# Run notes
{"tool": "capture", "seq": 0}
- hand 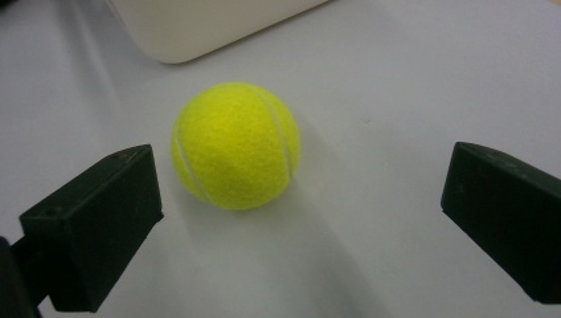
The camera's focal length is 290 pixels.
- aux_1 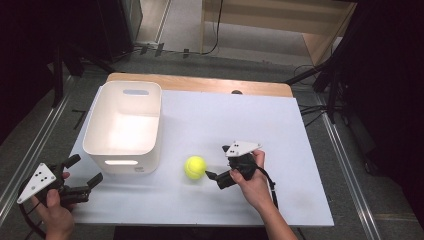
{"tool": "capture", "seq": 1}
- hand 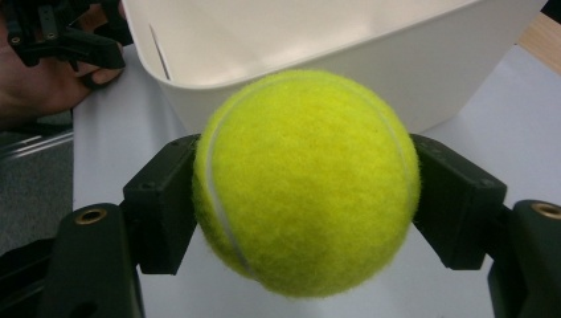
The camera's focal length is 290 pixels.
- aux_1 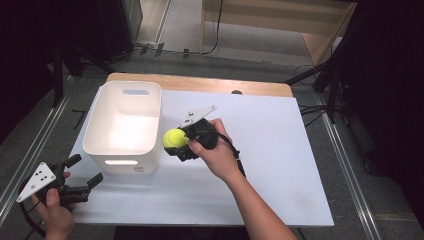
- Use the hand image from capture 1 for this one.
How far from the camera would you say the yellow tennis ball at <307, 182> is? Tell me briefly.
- I'd say 2.8 inches.
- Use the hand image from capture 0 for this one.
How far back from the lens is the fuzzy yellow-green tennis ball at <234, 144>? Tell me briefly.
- I'd estimate 5.0 inches.
